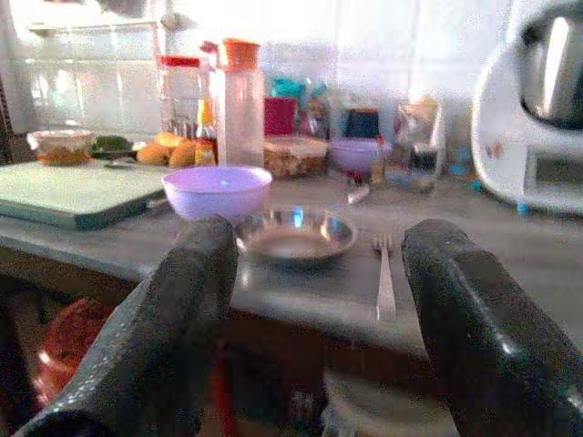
camera depth of pixel (547, 213) (millimeters) = 581
pixel (309, 79) depth (from camera) (millimeters) = 916
sensor-to-pixel (195, 294) distance (millimeters) = 66
pixel (354, 252) depth (millimeters) = 414
